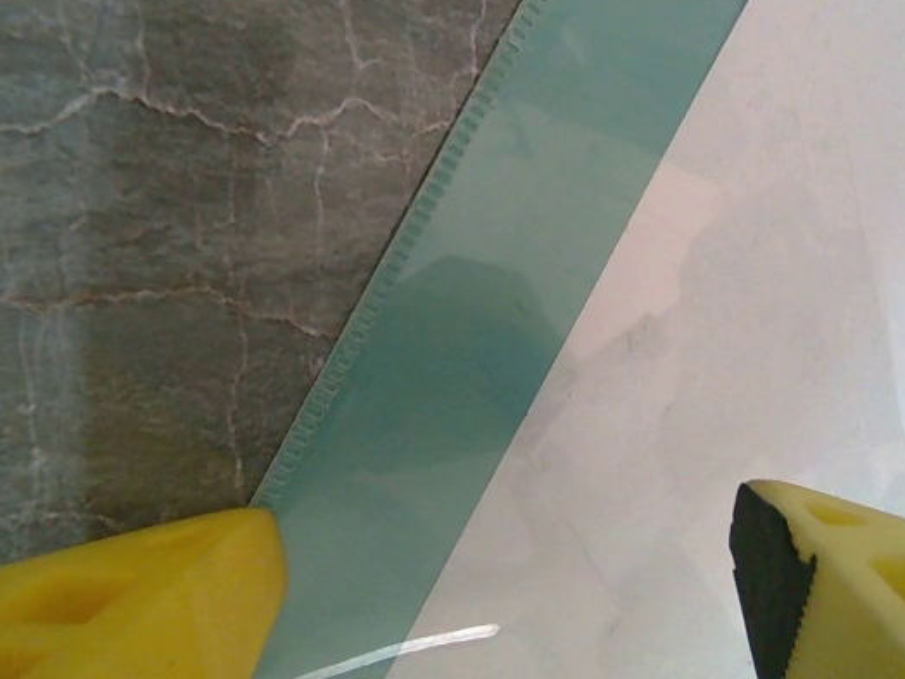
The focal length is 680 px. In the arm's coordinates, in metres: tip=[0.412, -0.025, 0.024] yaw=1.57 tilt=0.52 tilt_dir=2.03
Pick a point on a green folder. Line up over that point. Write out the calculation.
Green folder: at (422, 394)
Going straight down, the gripper lands at: (461, 476)
Gap right in the picture ≈ -0.006 m
Gap up in the picture ≈ 0.015 m
Picture right, in the arm's axes = (cos(yaw), sin(yaw)) = (cos(1.57), sin(1.57)) = (0.001, 1.000)
Picture up, in the arm's axes = (-sin(yaw), cos(yaw)) = (-1.000, 0.001)
Move = gap right × picture right + gap up × picture up = -0.006 × (0.001, 1.000) + 0.015 × (-1.000, 0.001) = (-0.015, -0.006) m
New position = tip + move = (0.412, -0.025) + (-0.015, -0.006) = (0.397, -0.031) m
Length of the move = √((-0.015)² + (-0.006)²) = 0.016 m
Lined up before the move (within 0.02 m)? 0.016 < 0.02, so yes
